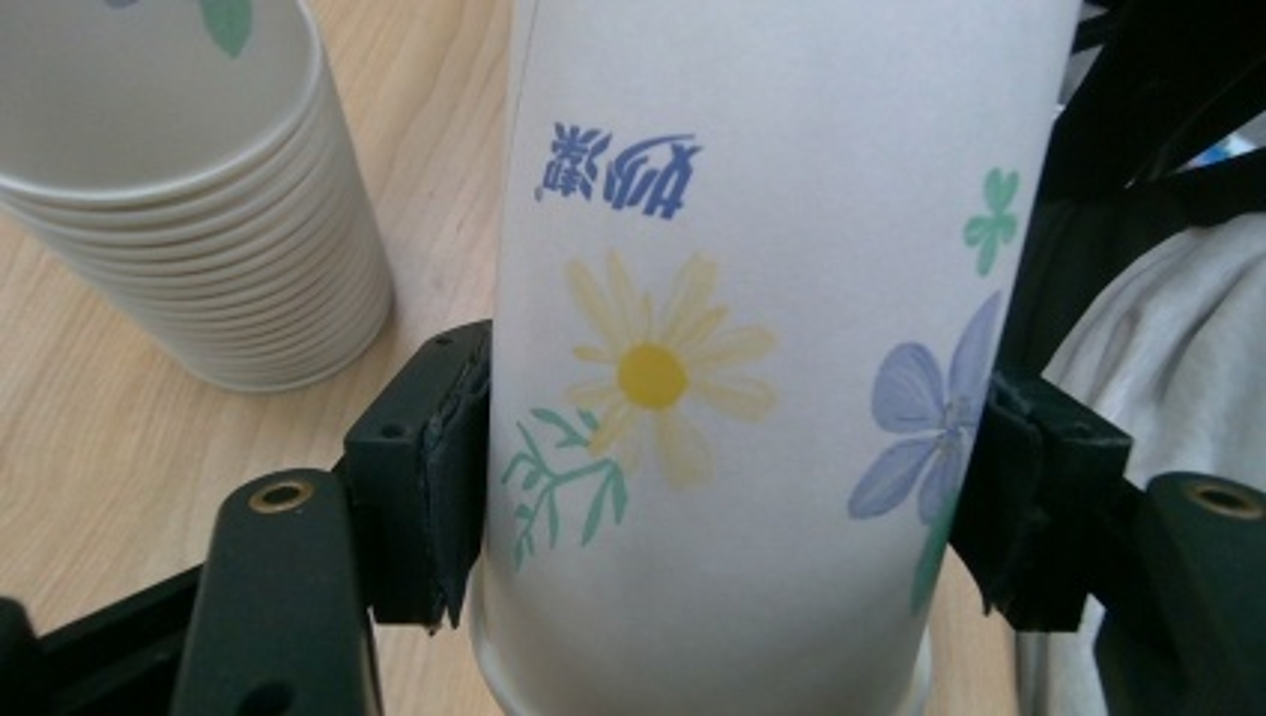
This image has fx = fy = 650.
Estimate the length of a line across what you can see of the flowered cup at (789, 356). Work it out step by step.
True size: about 5.1 cm
Opposite edges: (497, 336), (985, 371)
Size in pixels = sqrt((985 - 497)^2 + (371 - 336)^2) = 489 px
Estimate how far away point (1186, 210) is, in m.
0.266
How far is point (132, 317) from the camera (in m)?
0.164
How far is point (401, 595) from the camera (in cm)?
7.5
